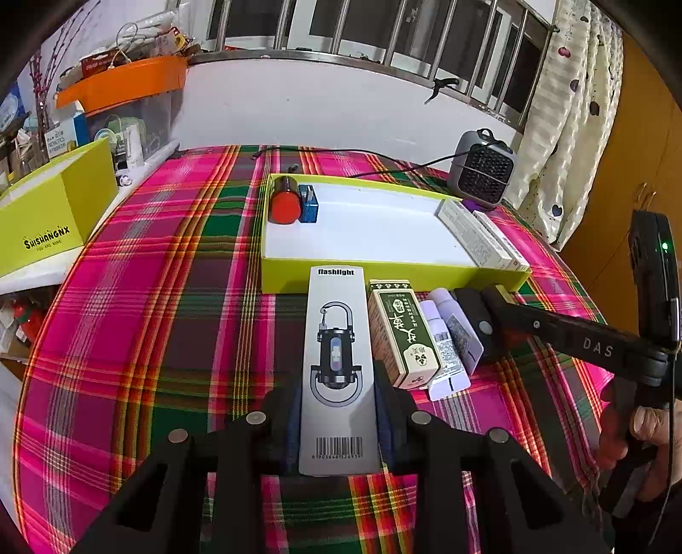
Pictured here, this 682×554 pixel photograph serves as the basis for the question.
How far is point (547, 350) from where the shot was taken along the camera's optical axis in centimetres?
20.5

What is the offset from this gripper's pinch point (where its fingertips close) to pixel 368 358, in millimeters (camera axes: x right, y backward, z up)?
(13, 23, 10)

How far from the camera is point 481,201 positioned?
1.343 ft

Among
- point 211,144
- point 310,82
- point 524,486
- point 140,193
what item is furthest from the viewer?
point 211,144

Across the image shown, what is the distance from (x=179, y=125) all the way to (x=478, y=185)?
698mm

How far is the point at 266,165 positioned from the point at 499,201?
1.389ft

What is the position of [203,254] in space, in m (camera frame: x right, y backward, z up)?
(-0.120, -0.210, 0.040)

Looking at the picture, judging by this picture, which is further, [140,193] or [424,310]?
[140,193]

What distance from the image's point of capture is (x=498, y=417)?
152 mm

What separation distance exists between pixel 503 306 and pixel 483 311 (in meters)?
0.018

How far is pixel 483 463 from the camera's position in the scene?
59mm

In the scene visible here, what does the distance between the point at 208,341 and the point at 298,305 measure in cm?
7.1

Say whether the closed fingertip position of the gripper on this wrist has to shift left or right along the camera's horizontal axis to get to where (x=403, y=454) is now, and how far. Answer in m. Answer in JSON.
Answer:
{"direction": "right", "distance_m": 0.019}

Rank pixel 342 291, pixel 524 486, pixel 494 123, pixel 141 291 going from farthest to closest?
pixel 494 123 > pixel 141 291 > pixel 342 291 > pixel 524 486

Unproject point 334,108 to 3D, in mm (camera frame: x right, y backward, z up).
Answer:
(-8, -537, 485)

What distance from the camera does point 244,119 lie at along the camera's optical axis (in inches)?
20.00

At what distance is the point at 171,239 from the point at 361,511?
271mm

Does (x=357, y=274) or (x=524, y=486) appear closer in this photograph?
(x=524, y=486)

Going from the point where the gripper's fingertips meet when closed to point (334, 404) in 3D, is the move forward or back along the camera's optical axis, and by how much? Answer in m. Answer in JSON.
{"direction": "back", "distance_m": 0.038}

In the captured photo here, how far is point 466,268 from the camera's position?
0.206 meters

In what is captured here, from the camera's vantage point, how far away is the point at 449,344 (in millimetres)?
171

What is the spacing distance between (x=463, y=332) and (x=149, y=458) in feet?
0.599

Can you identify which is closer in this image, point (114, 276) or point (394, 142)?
point (114, 276)

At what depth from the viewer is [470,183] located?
0.391m

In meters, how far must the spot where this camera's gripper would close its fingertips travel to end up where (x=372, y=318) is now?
0.047

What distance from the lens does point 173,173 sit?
0.322 metres

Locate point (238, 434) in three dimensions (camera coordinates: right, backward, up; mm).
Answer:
(-30, -67, -41)
